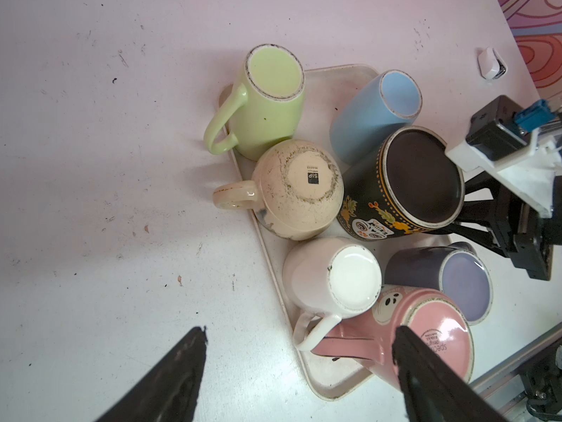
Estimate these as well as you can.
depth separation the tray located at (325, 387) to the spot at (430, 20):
173 millimeters
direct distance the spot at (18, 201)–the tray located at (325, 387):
369 millimeters
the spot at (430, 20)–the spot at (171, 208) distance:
582 millimeters
